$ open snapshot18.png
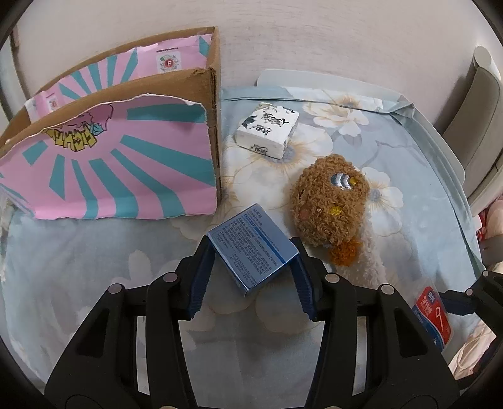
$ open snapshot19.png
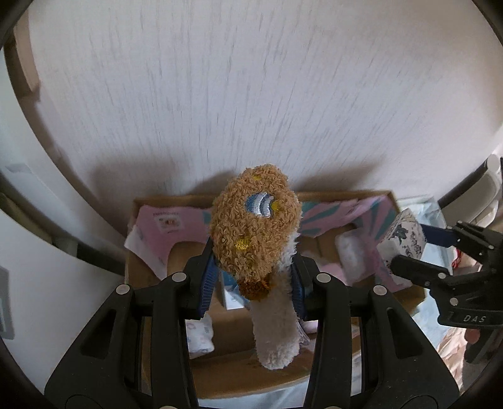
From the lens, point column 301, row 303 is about 7.2 cm away.
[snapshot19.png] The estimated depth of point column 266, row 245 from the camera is 9.6 cm.
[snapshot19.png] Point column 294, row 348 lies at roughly 8.5 cm from the camera.
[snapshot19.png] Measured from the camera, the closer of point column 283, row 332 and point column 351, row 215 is point column 283, row 332.
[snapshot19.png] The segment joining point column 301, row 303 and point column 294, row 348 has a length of 4.2 cm.
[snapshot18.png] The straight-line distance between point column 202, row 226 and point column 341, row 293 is 11.2 cm.
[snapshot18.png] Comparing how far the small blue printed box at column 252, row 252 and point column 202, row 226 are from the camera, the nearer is the small blue printed box at column 252, row 252.
